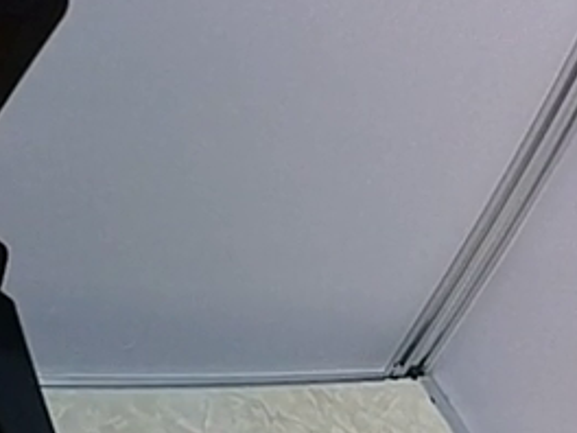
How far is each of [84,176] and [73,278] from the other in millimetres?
99

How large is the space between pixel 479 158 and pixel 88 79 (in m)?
0.394

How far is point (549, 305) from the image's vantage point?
71.5 centimetres

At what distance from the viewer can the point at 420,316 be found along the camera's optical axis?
2.731 feet

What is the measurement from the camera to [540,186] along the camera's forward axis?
0.736m

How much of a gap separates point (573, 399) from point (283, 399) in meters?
0.284

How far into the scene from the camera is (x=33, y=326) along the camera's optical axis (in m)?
0.611

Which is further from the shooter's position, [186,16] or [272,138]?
[272,138]

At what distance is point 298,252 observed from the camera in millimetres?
689

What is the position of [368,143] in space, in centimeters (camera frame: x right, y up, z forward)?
(7.0, 6.3, 64.7)

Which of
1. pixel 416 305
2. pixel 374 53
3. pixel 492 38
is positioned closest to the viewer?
pixel 374 53

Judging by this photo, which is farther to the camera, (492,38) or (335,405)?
(335,405)

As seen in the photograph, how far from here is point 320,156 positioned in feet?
2.073

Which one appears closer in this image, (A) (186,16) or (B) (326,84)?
(A) (186,16)

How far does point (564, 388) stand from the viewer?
68.6cm

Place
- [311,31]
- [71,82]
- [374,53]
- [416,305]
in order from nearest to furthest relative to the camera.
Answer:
[71,82], [311,31], [374,53], [416,305]

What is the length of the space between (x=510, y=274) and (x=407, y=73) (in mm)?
265

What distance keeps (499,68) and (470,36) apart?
55mm

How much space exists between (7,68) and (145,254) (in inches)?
20.22

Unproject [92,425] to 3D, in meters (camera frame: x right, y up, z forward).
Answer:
(-0.158, -0.171, 0.578)

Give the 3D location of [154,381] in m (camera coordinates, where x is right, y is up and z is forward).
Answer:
(-0.127, -0.158, 0.695)

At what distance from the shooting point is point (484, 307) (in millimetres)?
790

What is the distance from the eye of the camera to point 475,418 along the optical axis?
2.552 feet
